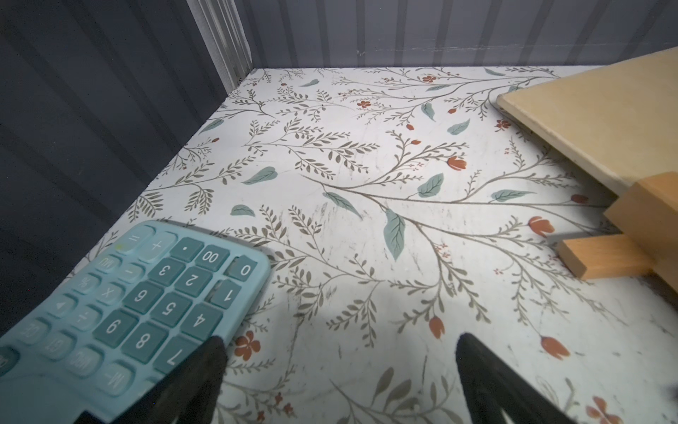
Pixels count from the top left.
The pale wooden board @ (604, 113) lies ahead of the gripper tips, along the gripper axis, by 135 mm.
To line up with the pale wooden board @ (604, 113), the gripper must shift right.
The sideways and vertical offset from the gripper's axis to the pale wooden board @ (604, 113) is 207 mm right and 68 mm up.
